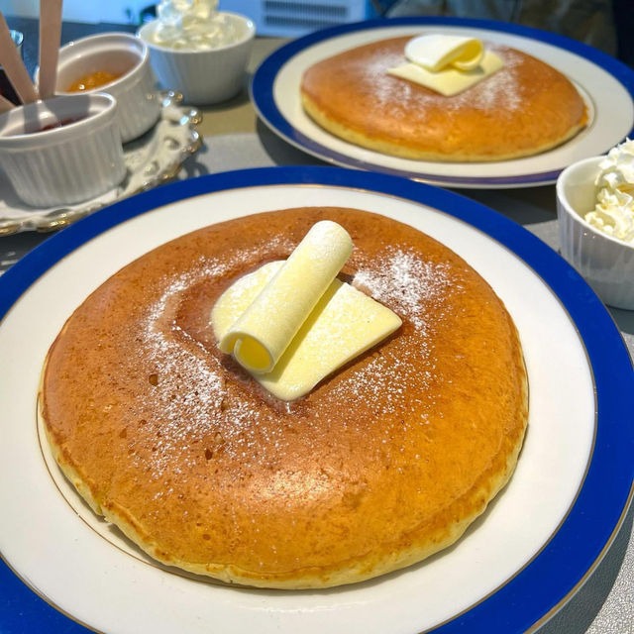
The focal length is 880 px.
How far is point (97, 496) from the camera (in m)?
0.317
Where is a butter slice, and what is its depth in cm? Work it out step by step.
Pixel: (316, 335)
Opposite edges: (211, 321), (393, 331)
Size in the image = √((393 - 211)² + (331 - 321)²) = 182 px
Physical size ≈ 7.1 cm
Distance = focal length × physical size / size in the image = 880 × 7.1 / 182 = 34.3 cm
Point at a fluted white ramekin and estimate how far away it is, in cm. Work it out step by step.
Pixel: (590, 240)
Opposite edges: (567, 168), (620, 307)
Size in the image = √((620 - 567)² + (307 - 168)²) = 149 px
Physical size ≈ 6.9 cm
Distance = focal length × physical size / size in the image = 880 × 6.9 / 149 = 40.8 cm
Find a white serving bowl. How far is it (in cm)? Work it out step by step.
Pixel: (120, 88)
Opposite edges: (75, 40), (158, 118)
Size in the image = √((158 - 75)² + (118 - 40)²) = 114 px
Physical size ≈ 6.7 cm
Distance = focal length × physical size / size in the image = 880 × 6.7 / 114 = 51.7 cm
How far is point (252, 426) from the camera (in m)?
0.322
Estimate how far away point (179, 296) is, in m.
0.368
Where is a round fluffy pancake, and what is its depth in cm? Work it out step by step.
Pixel: (305, 450)
Opposite edges: (44, 414), (523, 410)
Size in the image = √((523 - 44)² + (414 - 410)²) = 479 px
Physical size ≈ 17.7 cm
Distance = focal length × physical size / size in the image = 880 × 17.7 / 479 = 32.5 cm
